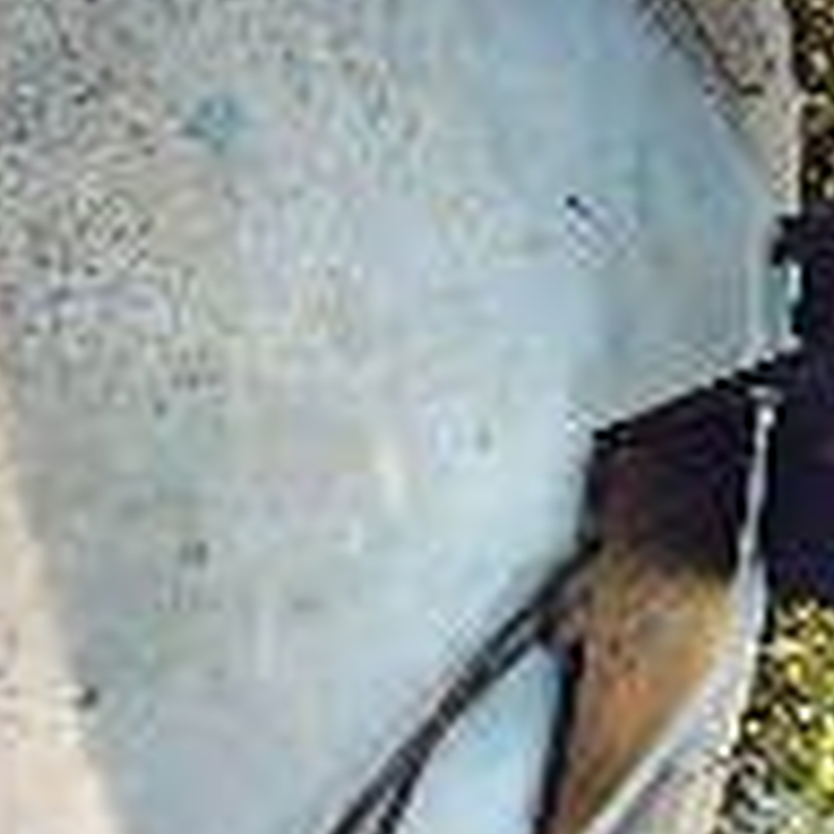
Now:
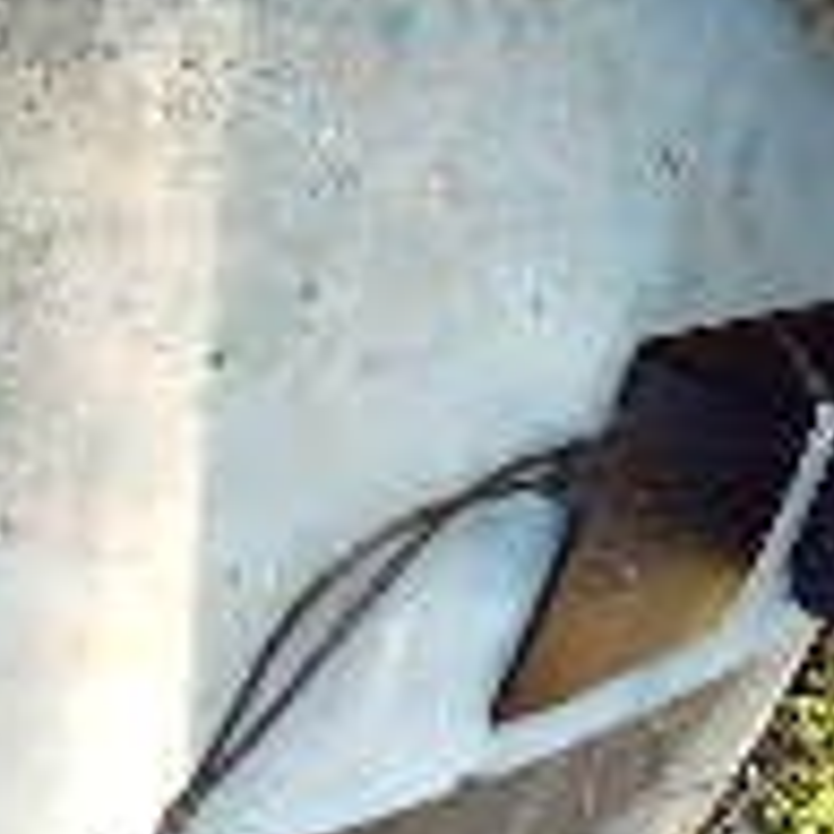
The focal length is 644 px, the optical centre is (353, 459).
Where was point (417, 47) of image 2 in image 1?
[252, 154]
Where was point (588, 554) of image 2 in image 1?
[594, 665]
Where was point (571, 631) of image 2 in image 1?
[591, 749]
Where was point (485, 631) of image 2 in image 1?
[508, 795]
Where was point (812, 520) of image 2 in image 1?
[769, 510]
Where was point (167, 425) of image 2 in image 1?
[53, 802]
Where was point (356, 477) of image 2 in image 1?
[322, 741]
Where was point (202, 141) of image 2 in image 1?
out of view
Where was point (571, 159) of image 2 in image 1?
[477, 242]
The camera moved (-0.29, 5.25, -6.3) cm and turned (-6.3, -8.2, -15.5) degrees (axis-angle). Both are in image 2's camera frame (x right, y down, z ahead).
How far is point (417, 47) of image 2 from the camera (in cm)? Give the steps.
In image 1: (252, 154)
Lens distortion: too large to triangulate
Depth by eye ≈ 19.5 cm
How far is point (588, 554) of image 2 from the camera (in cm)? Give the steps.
In image 1: (594, 665)
Lens distortion: too large to triangulate
Depth by eye ≈ 34.6 cm
